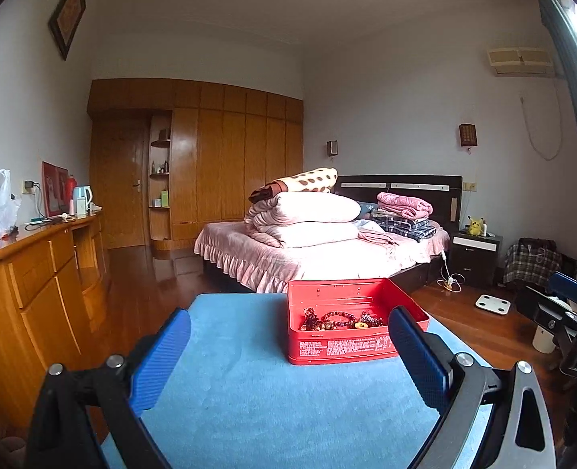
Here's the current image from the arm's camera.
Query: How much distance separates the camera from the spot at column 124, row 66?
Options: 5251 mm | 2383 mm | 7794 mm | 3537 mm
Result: 2383 mm
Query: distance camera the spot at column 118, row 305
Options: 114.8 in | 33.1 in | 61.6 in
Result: 61.6 in
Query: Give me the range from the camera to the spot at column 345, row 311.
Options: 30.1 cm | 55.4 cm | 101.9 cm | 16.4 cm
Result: 55.4 cm
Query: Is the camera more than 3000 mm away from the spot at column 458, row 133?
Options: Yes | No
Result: No
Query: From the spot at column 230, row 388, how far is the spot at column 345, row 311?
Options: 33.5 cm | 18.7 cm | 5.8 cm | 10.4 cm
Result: 33.5 cm
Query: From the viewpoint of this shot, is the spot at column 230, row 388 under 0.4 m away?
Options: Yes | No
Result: Yes
